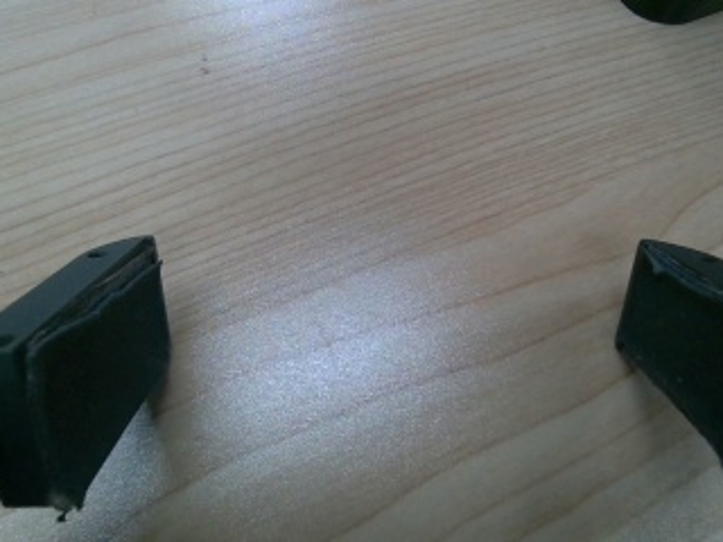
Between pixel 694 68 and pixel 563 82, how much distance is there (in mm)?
37

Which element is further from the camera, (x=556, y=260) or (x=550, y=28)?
(x=550, y=28)

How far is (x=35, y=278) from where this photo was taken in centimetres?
10.3

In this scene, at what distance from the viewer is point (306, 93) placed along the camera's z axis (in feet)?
0.409

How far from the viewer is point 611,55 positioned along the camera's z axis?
0.132m

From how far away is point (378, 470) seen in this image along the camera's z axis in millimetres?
90

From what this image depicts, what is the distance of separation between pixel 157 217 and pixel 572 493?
0.333 ft

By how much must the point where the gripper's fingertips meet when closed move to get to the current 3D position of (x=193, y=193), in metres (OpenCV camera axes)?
(-0.049, -0.020, 0.001)

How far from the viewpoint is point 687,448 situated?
9.2 cm

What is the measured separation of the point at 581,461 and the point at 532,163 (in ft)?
0.219

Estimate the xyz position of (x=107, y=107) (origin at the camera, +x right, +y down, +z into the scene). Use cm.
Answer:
(-6.3, -4.1, 12.2)

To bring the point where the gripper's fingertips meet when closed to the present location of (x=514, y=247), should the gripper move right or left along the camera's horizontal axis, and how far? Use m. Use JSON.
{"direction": "right", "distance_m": 0.024}

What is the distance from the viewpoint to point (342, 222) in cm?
11.0

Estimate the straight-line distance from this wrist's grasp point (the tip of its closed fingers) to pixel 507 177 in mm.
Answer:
35

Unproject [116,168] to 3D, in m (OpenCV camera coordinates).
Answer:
(-0.058, -0.024, 0.115)

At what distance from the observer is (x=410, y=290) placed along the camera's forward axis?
104 millimetres

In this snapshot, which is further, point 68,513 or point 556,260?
point 556,260

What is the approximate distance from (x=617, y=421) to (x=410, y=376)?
0.041 m

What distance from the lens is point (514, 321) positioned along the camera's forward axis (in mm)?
101

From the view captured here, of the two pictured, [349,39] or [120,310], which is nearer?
[120,310]

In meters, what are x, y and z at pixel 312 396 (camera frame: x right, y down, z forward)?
(-0.009, 0.024, 0.095)

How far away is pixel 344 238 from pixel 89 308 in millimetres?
54

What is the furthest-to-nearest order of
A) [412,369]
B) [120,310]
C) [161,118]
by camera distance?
[161,118], [412,369], [120,310]

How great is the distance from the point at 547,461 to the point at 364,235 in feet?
0.190

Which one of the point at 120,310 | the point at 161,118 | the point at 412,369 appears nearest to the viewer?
the point at 120,310

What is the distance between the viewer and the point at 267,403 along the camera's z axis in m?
0.094

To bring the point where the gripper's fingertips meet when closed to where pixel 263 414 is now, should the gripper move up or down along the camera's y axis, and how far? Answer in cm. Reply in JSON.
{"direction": "down", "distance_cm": 2.5}
